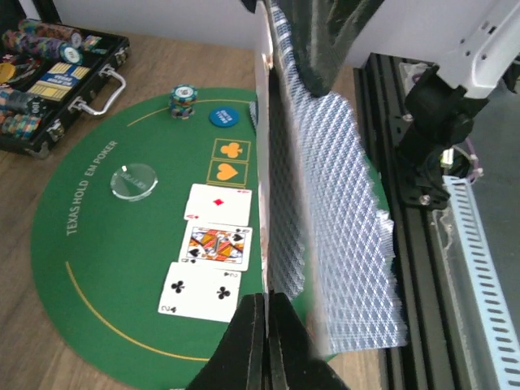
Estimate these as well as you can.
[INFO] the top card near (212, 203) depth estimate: 437 mm
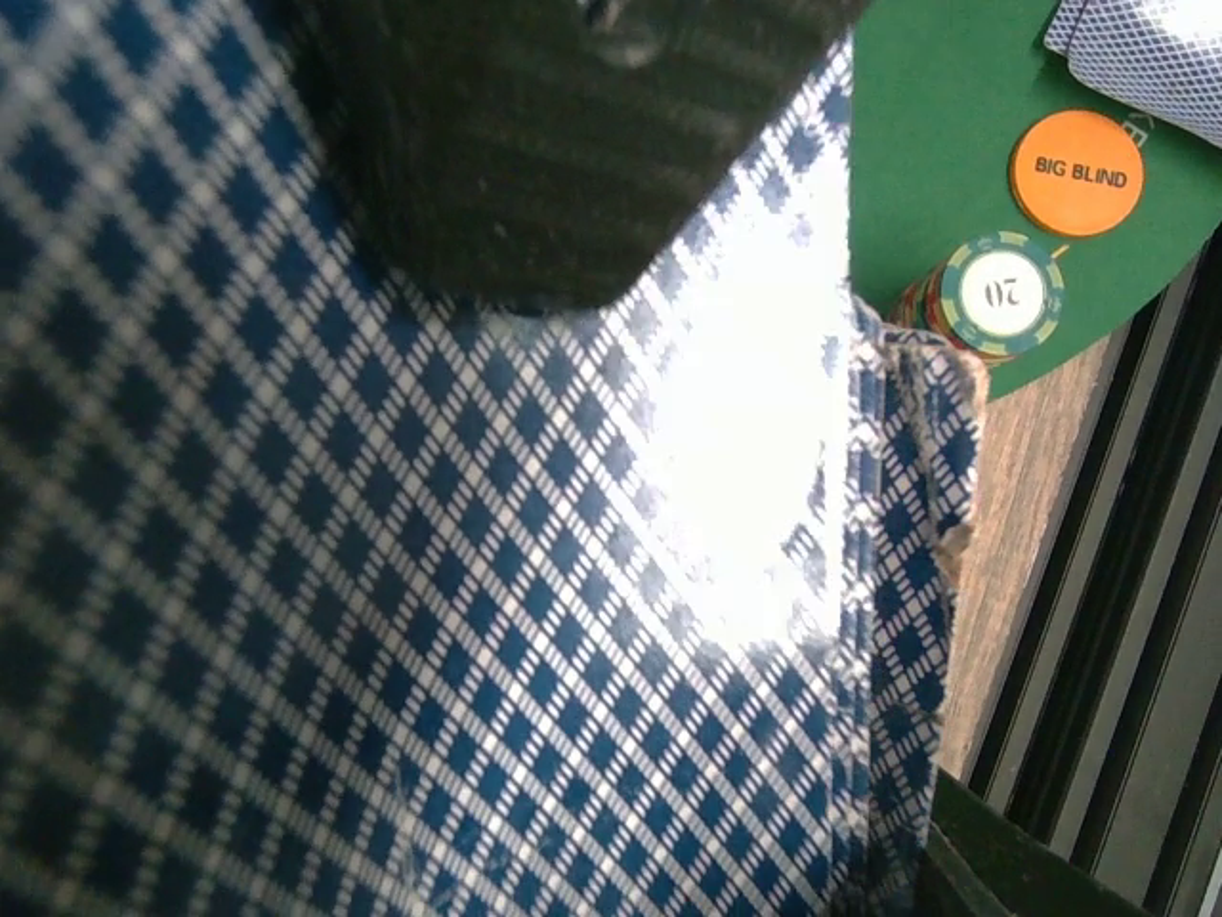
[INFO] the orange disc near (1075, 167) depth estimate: 281 mm
